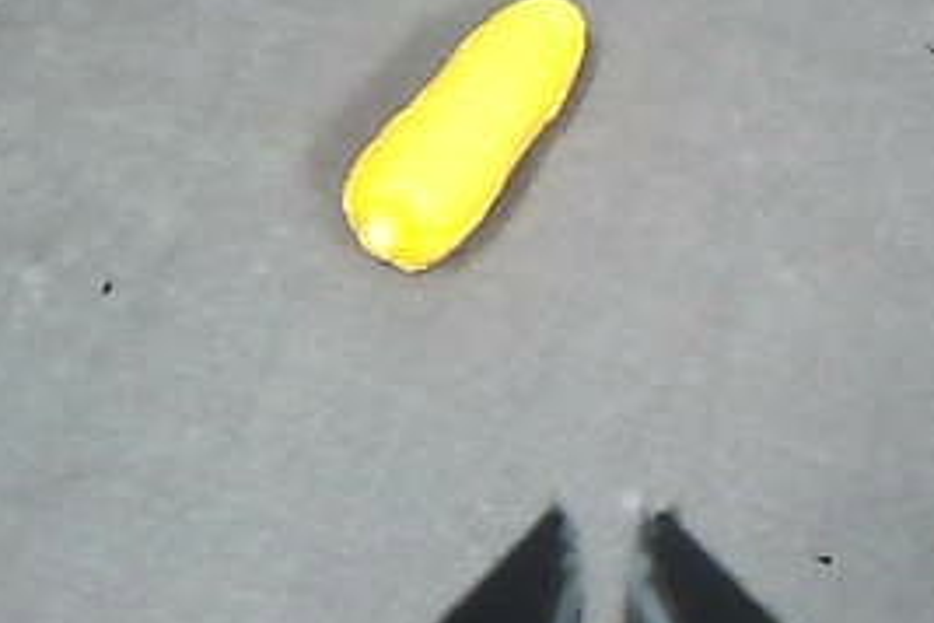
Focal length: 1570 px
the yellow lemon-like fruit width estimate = 4 cm
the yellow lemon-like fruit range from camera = 51 cm
